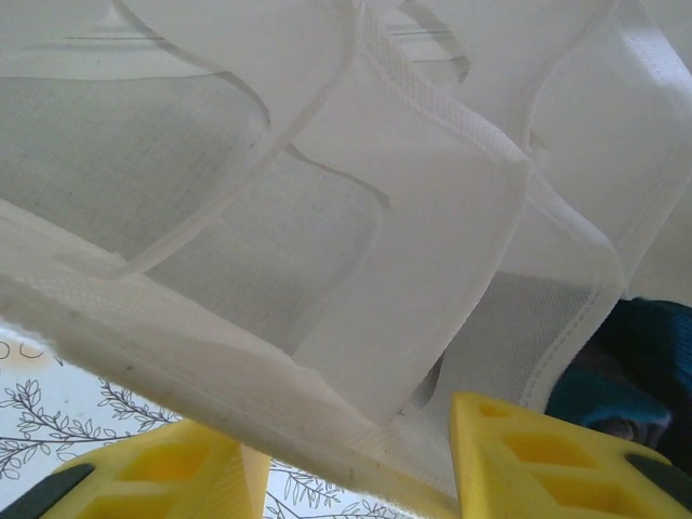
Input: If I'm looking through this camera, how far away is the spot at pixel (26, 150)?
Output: Approx. 13.5 centimetres.
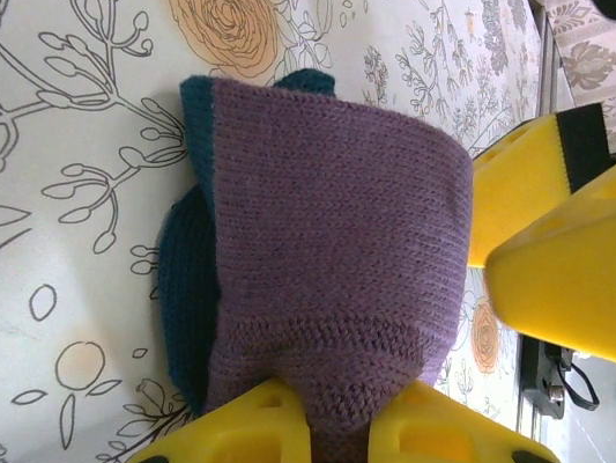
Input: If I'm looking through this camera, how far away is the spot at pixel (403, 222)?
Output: Approx. 8.3 centimetres.
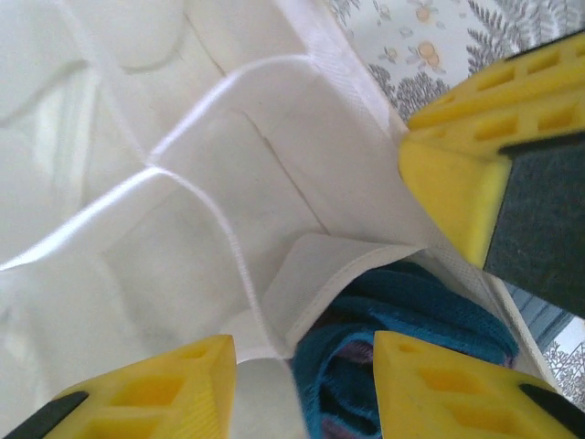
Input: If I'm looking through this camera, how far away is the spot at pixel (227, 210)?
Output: Approx. 20.7 centimetres.
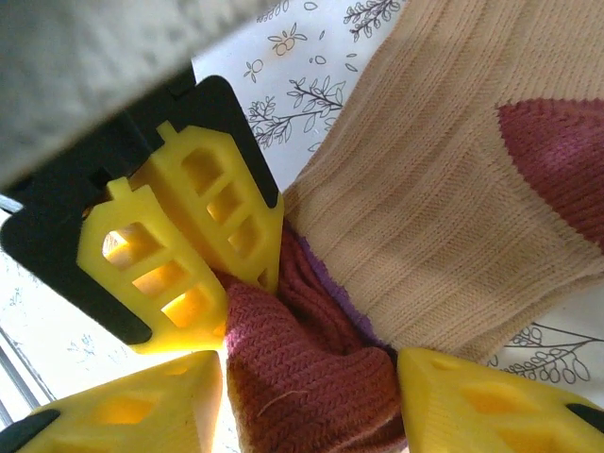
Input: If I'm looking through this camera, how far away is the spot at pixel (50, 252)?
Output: Approx. 6.6 centimetres.
